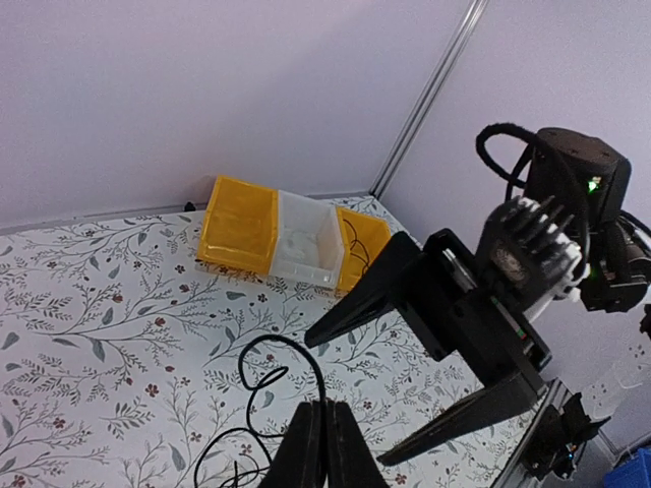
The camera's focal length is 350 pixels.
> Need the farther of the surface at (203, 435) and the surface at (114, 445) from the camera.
The surface at (203, 435)
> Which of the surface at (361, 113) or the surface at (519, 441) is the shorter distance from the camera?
The surface at (519, 441)
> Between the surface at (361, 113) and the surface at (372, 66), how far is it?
4.7 in
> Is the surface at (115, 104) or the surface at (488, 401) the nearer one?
The surface at (488, 401)
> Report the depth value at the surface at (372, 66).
27.1 in
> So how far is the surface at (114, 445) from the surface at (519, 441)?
25.6 in
